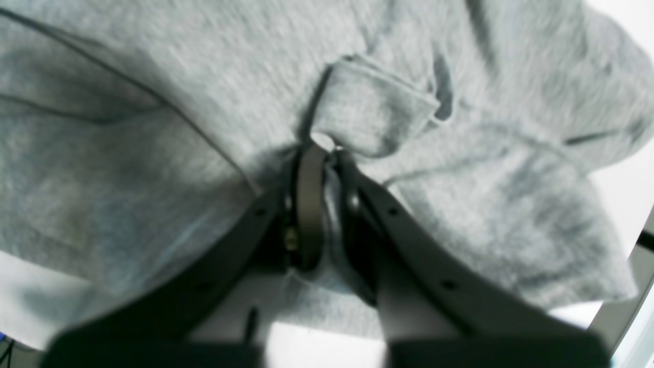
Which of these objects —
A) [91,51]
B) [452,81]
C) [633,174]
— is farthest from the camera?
[633,174]

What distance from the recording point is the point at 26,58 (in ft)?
0.275

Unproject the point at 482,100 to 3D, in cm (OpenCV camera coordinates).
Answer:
(7.0, -3.8, 12.7)

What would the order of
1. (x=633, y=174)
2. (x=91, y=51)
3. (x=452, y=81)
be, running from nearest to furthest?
1. (x=91, y=51)
2. (x=452, y=81)
3. (x=633, y=174)

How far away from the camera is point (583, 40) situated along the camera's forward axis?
127 millimetres

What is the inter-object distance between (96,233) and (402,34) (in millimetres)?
138

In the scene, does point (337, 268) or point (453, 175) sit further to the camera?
point (453, 175)

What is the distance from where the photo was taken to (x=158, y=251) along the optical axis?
10.6cm

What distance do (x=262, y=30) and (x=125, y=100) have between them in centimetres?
5.4

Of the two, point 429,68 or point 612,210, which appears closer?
point 429,68

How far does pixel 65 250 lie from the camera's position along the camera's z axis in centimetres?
10.1

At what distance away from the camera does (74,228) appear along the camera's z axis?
0.327 ft

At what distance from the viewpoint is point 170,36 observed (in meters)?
0.091

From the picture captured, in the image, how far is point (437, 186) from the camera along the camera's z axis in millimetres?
132

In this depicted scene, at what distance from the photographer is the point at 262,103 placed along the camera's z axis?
0.106 meters

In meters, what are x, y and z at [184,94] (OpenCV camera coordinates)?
(-0.049, -0.031, 0.096)

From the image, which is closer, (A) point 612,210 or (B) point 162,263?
(B) point 162,263

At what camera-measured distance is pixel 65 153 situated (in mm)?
96

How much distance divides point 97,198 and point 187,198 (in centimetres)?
3.0

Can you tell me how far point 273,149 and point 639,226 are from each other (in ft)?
0.904

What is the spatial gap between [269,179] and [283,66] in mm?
43

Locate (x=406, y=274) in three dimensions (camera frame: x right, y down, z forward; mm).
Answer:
(18, 20, 63)

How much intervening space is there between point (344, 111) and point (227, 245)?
67mm
